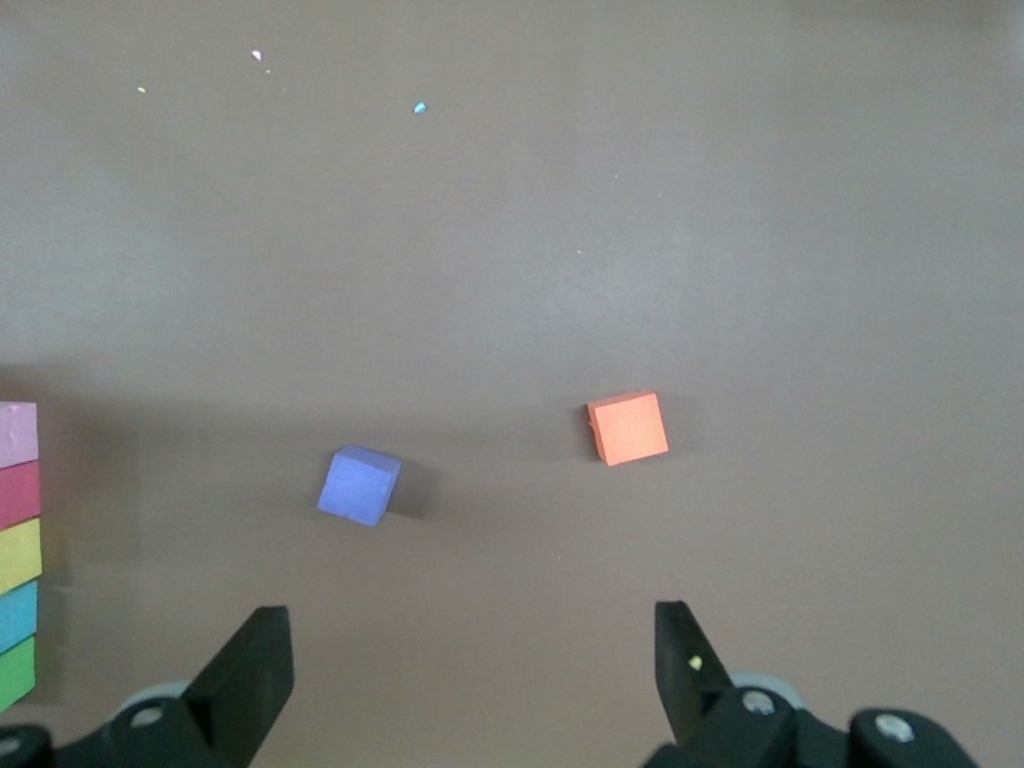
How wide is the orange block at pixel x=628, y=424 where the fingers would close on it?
Around 2.6in.
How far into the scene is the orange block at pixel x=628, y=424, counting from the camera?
Around 23.8in.
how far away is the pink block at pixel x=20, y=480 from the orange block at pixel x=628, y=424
Around 25.0in.
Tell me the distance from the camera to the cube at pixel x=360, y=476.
Around 24.0in.
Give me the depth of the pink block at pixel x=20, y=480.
Around 25.4in.
